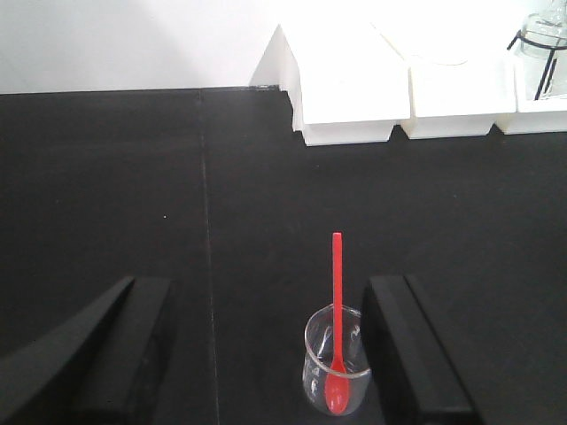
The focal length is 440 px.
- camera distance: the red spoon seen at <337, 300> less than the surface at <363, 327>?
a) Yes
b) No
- b)
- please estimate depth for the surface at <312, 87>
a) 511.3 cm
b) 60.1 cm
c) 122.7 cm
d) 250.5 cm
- b)
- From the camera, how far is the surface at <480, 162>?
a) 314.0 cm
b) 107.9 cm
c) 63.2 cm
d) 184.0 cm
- c)
